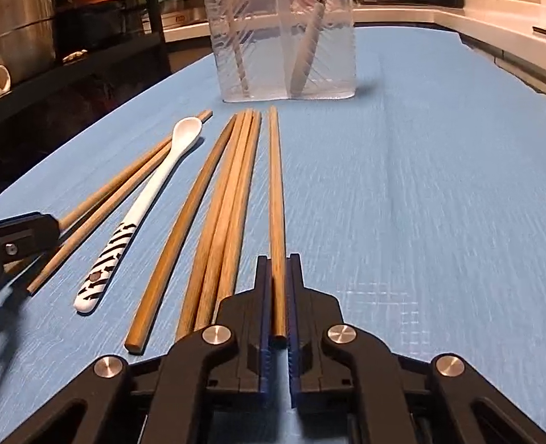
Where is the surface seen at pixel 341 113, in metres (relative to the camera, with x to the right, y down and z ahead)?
(0.058, -0.091, 0.280)

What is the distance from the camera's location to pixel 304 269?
0.461 ft

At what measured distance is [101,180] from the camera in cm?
23.3

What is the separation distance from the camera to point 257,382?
72 mm

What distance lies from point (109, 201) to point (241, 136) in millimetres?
107

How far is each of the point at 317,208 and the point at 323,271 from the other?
0.145ft

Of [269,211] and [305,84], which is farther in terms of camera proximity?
[305,84]

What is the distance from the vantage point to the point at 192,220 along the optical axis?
17.7 centimetres

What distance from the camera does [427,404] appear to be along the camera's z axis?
2.59 inches

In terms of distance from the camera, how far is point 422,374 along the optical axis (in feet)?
0.237

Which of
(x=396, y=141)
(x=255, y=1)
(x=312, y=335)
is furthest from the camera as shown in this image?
(x=255, y=1)

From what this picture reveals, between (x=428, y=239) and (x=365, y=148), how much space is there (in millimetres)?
96

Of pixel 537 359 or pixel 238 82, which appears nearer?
pixel 537 359

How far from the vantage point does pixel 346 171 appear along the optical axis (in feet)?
0.655

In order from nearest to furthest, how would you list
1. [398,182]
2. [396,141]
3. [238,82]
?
[398,182]
[396,141]
[238,82]

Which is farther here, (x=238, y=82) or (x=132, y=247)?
(x=238, y=82)

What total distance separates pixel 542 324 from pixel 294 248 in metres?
0.108

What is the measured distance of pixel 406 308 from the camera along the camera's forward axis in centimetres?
11.7

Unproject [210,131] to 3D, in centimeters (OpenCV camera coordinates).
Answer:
(-5.2, -7.5, 28.3)

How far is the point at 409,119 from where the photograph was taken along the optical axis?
252mm

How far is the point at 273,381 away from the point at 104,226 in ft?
0.439

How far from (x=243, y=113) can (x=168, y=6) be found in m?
1.243

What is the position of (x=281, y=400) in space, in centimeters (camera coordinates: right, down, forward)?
(0.2, 5.4, 9.6)
